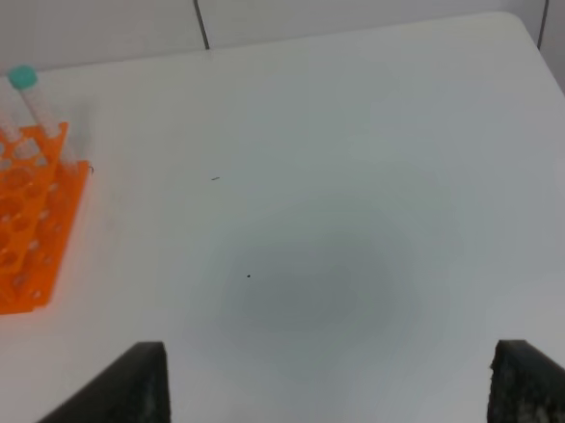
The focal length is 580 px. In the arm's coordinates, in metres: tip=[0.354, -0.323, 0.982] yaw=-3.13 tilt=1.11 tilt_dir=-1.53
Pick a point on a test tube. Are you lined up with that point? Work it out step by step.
Test tube: pixel (22, 76)
Going straight down, the gripper lands: below the picture
Error right in the picture ≈ -0.238 m
Error up in the picture ≈ 0.350 m
Picture right, in the arm's axes = (cos(yaw), sin(yaw)) = (cos(-3.13), sin(-3.13)) = (-1.000, -0.012)
Picture up, in the arm's axes = (-sin(yaw), cos(yaw)) = (0.012, -1.000)
Move = error right * picture right + error up * picture up = -0.238 * (-1.000, -0.012) + 0.350 * (0.012, -1.000) = (0.242, -0.347) m
Goal = tip + move = (0.354, -0.323) + (0.242, -0.347) = (0.596, -0.670) m
Distance to move = sqrt(0.242^2 + (-0.347)^2) = 0.423 m
Lined up (within 0.02 m)? 0.423 >= 0.02, so no
